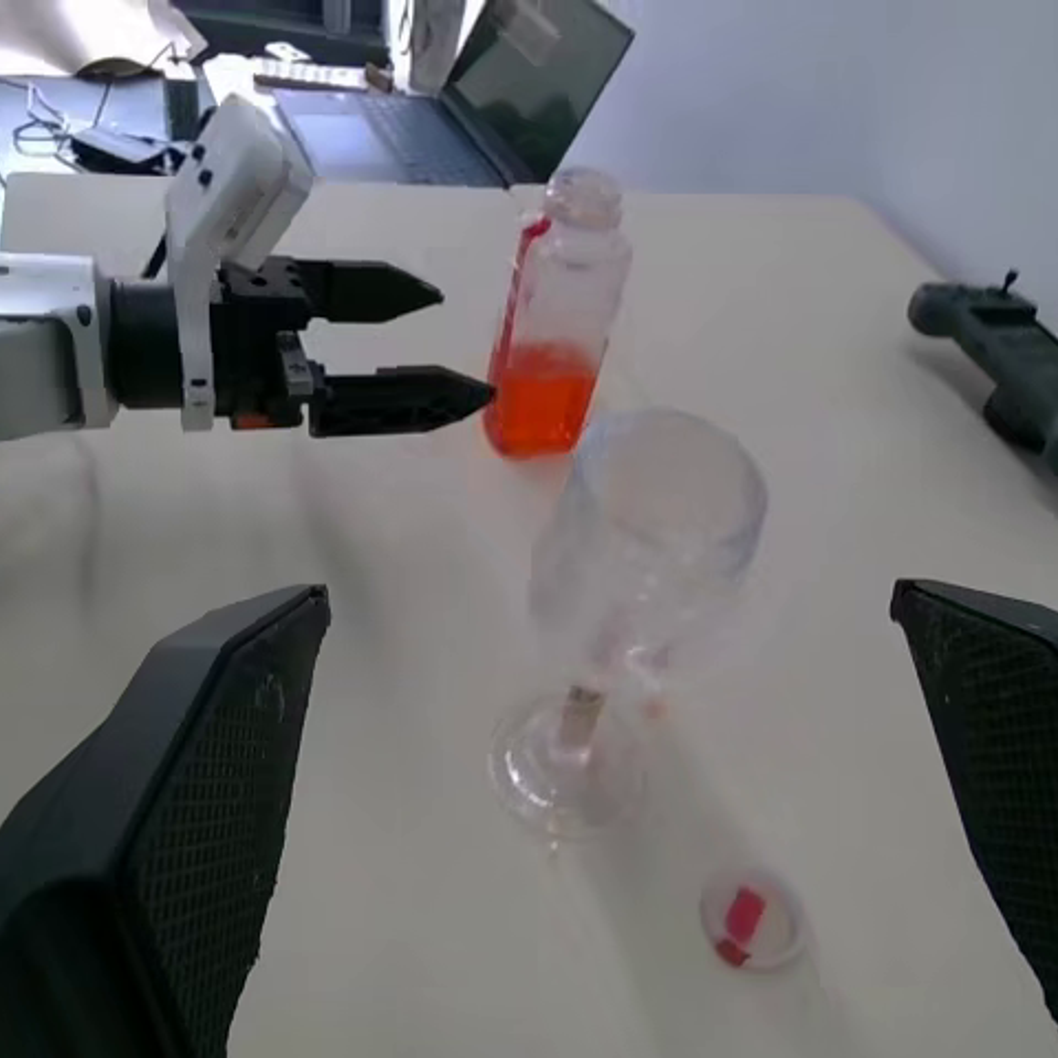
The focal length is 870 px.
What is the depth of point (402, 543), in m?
0.443
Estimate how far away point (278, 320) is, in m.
0.348
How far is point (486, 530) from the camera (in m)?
0.462
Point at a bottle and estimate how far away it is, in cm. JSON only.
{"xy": [574, 252], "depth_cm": 41.6}
